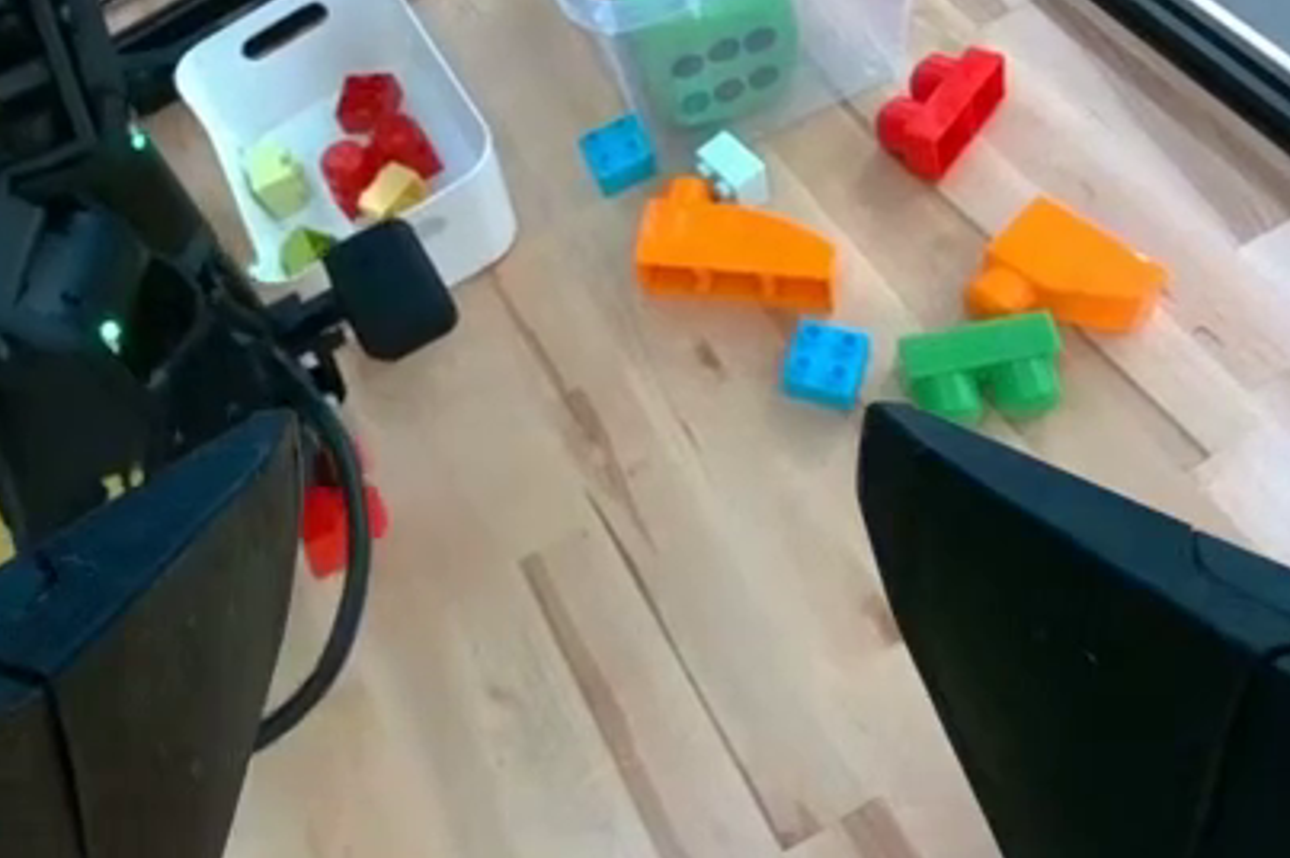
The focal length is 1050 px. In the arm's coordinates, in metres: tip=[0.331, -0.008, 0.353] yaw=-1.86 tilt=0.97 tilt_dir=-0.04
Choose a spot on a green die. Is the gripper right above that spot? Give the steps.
Green die: at (718, 56)
Going straight down, the gripper lands at: (846, 817)
Error right in the image ~ 0.000 m
Error up in the image ~ 0.307 m
Image right, in the arm's axes = (cos(yaw), sin(yaw)) = (cos(-1.86), sin(-1.86)) = (-0.285, -0.958)
Image up, in the arm's axes = (-sin(yaw), cos(yaw)) = (0.958, -0.285)
Move = error right * image right + error up * image up = 0.000 * (-0.285, -0.958) + 0.307 * (0.958, -0.285) = (0.294, -0.087) m
Target = tip + move = (0.331, -0.008) + (0.294, -0.087) = (0.625, -0.095) m
Length of the move = sqrt(0.294**2 + (-0.087)**2) = 0.307 m
Lined up (within 0.02 m)? 0.307 >= 0.02, so no
